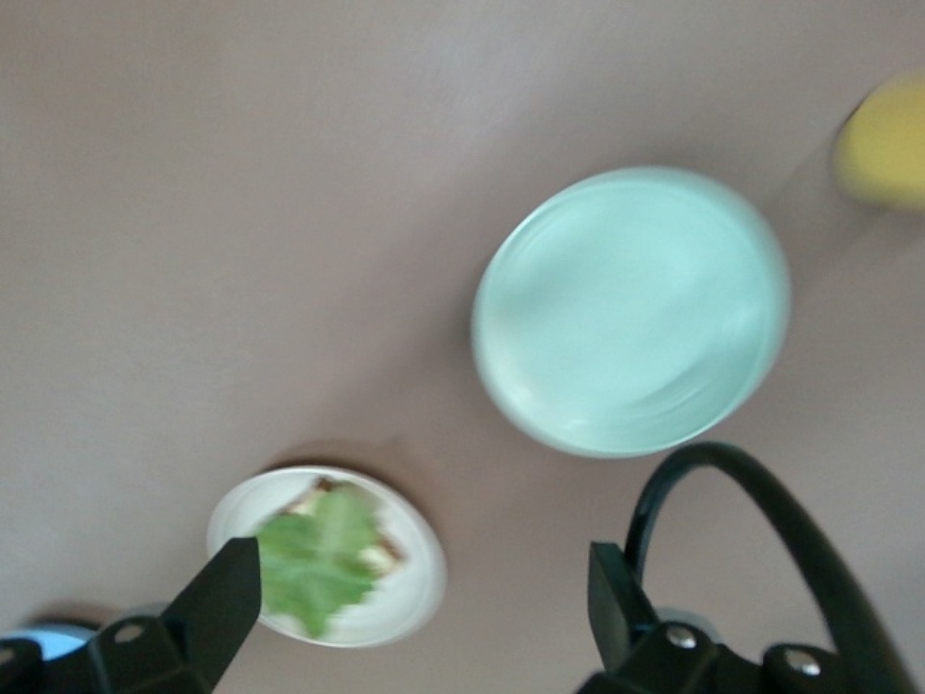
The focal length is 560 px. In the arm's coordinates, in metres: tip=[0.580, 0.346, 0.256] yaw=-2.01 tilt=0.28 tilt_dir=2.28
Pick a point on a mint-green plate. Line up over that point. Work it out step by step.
Mint-green plate: pixel (630, 310)
Spot straight below the gripper: (485, 313)
Offset right in the picture ≈ 0.101 m
Offset up in the picture ≈ 0.000 m
Picture right, in the arm's axes = (cos(yaw), sin(yaw)) = (cos(-2.01), sin(-2.01)) = (-0.425, -0.905)
Picture up, in the arm's axes = (-sin(yaw), cos(yaw)) = (0.905, -0.425)
Move = offset right * picture right + offset up * picture up = 0.101 * (-0.425, -0.905) + 0.000 * (0.905, -0.425) = (-0.043, -0.091) m
New position = tip + move = (0.580, 0.346) + (-0.043, -0.091) = (0.537, 0.255) m
Length of the move = sqrt((-0.043)^2 + (-0.091)^2) = 0.101 m
Lined up before moving (within 0.02 m)? 0.101 >= 0.02, so no
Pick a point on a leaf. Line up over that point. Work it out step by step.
Leaf: pixel (315, 574)
Spot straight below the gripper: (485, 313)
Offset right in the picture ≈ -0.151 m
Offset up in the picture ≈ -0.249 m
Picture right, in the arm's axes = (cos(yaw), sin(yaw)) = (cos(-2.01), sin(-2.01)) = (-0.425, -0.905)
Picture up, in the arm's axes = (-sin(yaw), cos(yaw)) = (0.905, -0.425)
Move = offset right * picture right + offset up * picture up = -0.151 * (-0.425, -0.905) + (-0.249) * (0.905, -0.425) = (-0.161, 0.242) m
New position = tip + move = (0.580, 0.346) + (-0.161, 0.242) = (0.419, 0.588) m
Length of the move = sqrt((-0.161)^2 + 0.242^2) = 0.291 m
Lined up before moving (within 0.02 m)? 0.291 >= 0.02, so no
